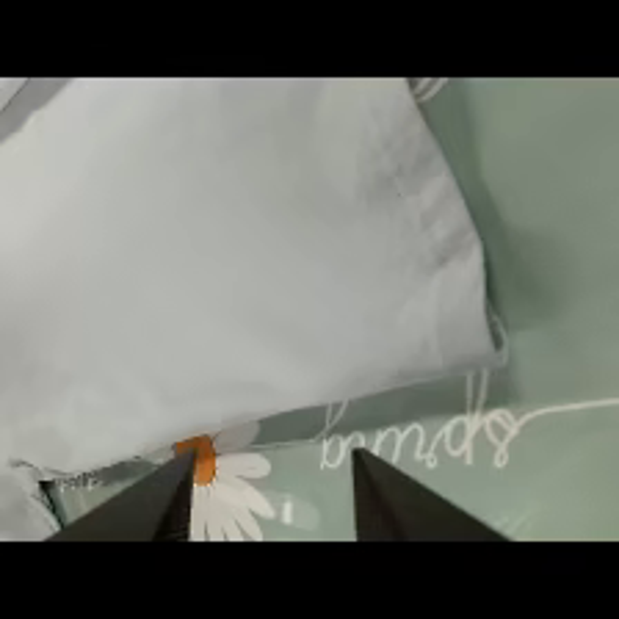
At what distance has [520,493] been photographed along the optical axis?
22.5cm

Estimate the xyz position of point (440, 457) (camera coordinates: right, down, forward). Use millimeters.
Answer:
(66, 44, 245)

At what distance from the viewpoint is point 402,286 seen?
0.239 m

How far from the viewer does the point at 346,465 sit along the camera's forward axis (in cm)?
28.0

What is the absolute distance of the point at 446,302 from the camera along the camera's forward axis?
0.227 metres

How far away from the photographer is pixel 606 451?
201 millimetres

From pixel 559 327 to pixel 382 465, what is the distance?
2.98 inches

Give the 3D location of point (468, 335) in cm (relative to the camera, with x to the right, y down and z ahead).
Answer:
(7.1, -0.3, 22.4)

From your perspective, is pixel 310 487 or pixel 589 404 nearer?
pixel 589 404

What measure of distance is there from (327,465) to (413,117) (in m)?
0.152

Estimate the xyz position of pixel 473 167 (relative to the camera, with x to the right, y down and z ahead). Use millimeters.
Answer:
(68, -59, 211)

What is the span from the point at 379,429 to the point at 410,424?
0.62 inches

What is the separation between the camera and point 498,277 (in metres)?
0.212

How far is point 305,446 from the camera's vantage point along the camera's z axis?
295 millimetres

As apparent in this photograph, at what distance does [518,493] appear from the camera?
226mm

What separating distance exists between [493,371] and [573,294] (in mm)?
38

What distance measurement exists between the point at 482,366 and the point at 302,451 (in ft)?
0.340

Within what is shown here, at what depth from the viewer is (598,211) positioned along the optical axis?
0.619 feet

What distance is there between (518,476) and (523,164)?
0.350ft
